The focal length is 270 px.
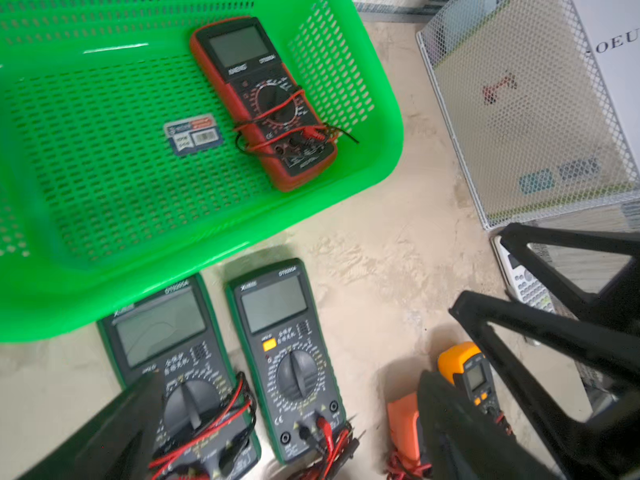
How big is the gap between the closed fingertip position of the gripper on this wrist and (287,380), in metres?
0.175

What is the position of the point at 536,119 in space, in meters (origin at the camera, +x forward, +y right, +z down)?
(0.383, 0.285, -0.151)

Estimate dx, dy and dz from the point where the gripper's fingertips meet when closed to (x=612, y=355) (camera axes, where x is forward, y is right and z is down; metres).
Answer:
(0.008, 0.110, -0.011)

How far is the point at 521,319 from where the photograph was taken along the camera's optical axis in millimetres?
125

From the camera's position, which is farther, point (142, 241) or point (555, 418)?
point (142, 241)

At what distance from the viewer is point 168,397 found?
204 mm

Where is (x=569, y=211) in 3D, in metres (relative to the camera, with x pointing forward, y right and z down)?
(0.384, 0.324, -0.036)

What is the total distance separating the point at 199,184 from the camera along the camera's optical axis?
0.864ft

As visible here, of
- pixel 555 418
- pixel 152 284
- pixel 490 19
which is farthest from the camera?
pixel 490 19

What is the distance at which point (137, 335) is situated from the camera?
20.3 centimetres

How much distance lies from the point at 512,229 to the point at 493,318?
0.099 m

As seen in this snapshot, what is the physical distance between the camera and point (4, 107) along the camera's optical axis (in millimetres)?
198

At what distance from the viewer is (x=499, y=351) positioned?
0.134 m

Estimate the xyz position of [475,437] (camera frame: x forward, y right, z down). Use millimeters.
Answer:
(79, 42, 50)

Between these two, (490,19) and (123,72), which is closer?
(123,72)

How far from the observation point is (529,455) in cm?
7.1

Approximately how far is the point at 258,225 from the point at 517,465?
165mm

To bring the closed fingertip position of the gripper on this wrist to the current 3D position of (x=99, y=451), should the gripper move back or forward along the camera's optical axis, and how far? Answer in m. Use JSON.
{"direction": "back", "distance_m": 0.037}

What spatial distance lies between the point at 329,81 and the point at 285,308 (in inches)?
9.45

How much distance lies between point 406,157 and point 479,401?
306mm

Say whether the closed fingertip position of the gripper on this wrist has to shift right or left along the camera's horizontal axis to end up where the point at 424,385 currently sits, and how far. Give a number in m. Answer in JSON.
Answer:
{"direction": "right", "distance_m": 0.045}

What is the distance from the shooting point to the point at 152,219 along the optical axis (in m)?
0.240

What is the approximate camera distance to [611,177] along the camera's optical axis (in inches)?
13.51

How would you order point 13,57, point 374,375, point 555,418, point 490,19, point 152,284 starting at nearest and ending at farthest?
point 555,418 → point 152,284 → point 13,57 → point 374,375 → point 490,19

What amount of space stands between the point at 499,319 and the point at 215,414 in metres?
0.213

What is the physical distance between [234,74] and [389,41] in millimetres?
294

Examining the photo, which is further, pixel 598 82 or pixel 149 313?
pixel 598 82
